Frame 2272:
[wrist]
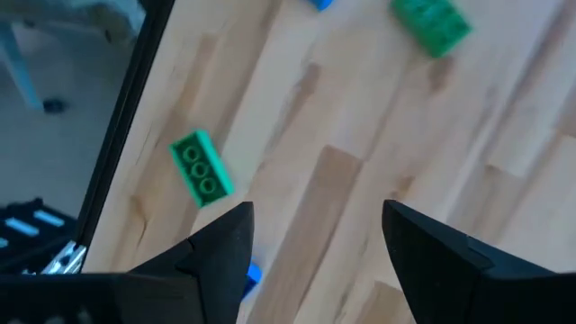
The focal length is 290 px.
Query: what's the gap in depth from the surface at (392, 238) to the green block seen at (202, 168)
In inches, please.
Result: About 6.8 in.
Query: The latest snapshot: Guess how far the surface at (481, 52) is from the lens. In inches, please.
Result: About 10.2 in.
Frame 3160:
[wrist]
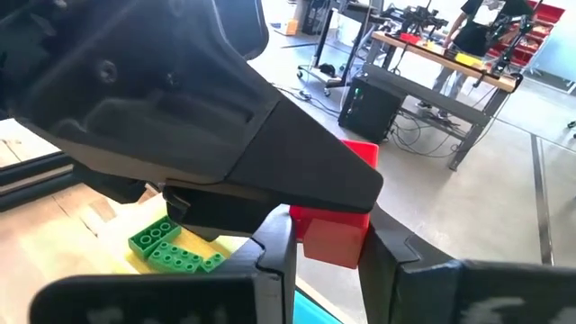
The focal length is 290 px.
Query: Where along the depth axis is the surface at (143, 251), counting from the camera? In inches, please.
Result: About 15.2 in.
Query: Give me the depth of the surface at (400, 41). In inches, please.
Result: About 100.7 in.
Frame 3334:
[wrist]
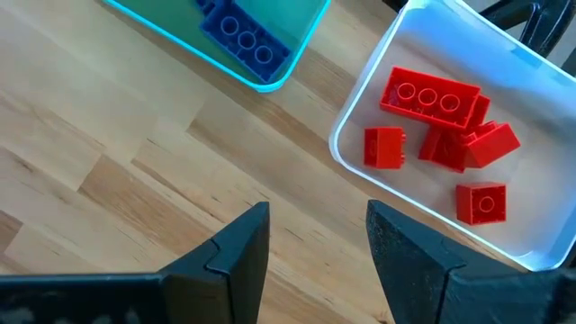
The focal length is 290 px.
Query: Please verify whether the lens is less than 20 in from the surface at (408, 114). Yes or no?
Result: Yes.
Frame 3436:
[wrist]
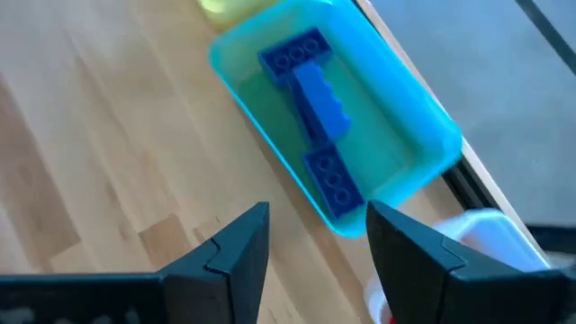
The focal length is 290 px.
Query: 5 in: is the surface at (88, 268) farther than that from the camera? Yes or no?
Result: Yes.
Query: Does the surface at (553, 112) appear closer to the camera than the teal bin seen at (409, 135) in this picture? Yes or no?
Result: No.
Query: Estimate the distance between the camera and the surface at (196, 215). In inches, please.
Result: About 10.7 in.
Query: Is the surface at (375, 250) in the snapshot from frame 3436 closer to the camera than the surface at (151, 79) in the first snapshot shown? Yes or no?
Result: Yes.
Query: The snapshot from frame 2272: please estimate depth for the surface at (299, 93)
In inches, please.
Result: About 10.7 in.
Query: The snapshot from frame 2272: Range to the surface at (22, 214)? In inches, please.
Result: About 18.4 in.
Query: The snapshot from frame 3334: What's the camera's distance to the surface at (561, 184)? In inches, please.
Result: About 10.7 in.
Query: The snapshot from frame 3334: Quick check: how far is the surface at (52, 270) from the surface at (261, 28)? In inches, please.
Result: About 10.3 in.
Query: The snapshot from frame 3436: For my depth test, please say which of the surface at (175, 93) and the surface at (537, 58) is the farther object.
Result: The surface at (537, 58).
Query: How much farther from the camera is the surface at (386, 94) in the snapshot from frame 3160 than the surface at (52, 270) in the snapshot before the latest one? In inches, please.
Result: 91.4 in.
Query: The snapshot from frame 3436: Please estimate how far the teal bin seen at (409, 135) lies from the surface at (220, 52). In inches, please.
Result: About 7.4 in.
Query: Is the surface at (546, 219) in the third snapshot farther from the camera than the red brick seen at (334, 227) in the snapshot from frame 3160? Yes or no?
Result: Yes.
